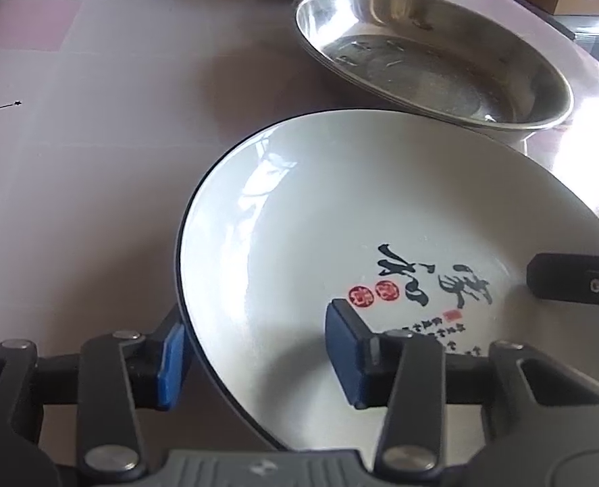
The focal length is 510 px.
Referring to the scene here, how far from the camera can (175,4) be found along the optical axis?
372mm

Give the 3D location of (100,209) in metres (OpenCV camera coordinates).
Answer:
(-0.086, -0.014, 0.207)

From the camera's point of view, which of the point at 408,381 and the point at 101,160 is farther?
the point at 101,160

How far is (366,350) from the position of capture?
0.374 feet

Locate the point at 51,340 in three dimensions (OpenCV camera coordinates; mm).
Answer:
(-86, 36, 161)

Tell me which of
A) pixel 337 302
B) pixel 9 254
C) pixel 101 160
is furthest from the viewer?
pixel 101 160

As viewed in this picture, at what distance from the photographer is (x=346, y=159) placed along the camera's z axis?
214 mm

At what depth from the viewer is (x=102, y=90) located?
268 mm

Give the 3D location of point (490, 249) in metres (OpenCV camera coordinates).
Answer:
(0.084, 0.004, 0.210)

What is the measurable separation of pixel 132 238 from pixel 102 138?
0.072 meters

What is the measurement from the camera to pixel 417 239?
0.208 m

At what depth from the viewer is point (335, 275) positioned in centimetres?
18.9

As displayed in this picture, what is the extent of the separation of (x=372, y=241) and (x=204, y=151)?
9.8 centimetres

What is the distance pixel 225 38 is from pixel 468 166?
0.207 m

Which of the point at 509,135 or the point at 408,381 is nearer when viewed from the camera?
the point at 408,381

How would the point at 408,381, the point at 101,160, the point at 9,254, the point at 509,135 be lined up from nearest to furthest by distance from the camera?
the point at 408,381, the point at 9,254, the point at 101,160, the point at 509,135

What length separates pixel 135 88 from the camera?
0.902 feet

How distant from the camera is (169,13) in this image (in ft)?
1.170

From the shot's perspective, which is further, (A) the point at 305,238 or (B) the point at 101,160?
(B) the point at 101,160

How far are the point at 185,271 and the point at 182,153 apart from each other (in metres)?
0.110

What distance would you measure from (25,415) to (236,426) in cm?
8.4

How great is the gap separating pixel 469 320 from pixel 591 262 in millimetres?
52

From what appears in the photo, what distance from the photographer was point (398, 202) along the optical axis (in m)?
0.215
